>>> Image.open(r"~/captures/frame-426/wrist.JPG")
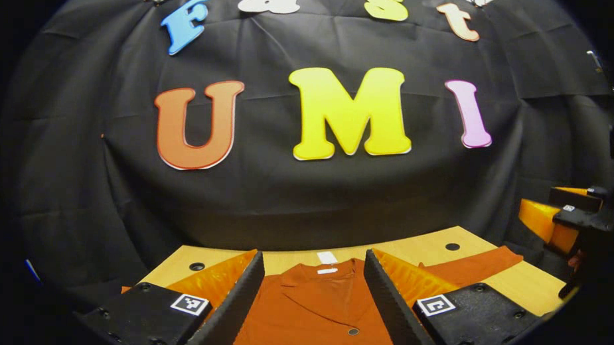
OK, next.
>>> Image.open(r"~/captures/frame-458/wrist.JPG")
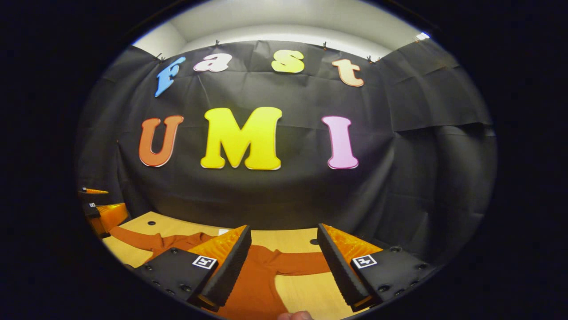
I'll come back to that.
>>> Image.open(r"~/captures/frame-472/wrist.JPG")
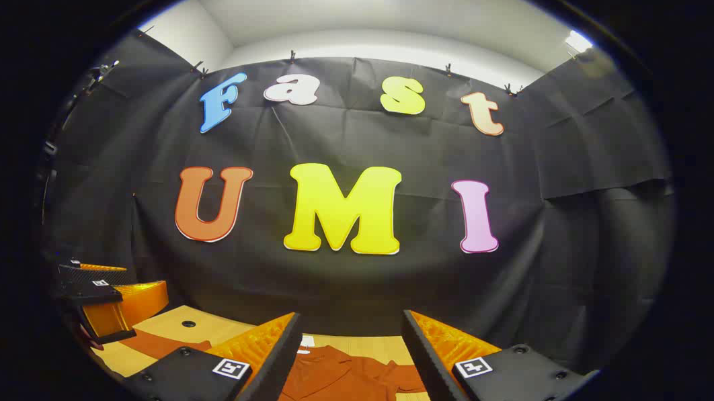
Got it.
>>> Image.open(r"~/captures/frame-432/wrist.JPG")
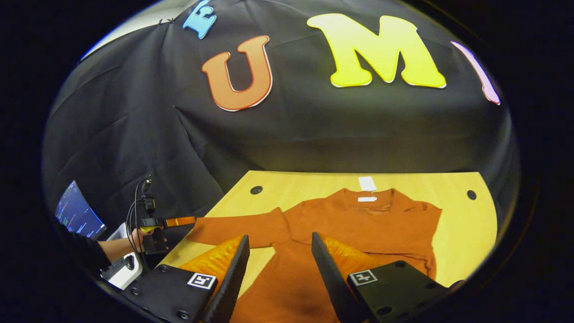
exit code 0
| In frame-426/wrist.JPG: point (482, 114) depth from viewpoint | 55.9cm |
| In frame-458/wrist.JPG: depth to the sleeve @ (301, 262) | 38.8cm |
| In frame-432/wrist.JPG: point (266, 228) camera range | 43.5cm |
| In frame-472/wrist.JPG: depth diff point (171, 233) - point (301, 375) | 21.7cm |
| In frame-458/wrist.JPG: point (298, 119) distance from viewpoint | 65.9cm |
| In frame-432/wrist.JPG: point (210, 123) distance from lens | 62.0cm |
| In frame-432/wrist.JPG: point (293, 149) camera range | 58.8cm |
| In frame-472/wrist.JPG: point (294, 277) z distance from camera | 61.5cm |
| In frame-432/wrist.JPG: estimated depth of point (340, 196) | 47.6cm |
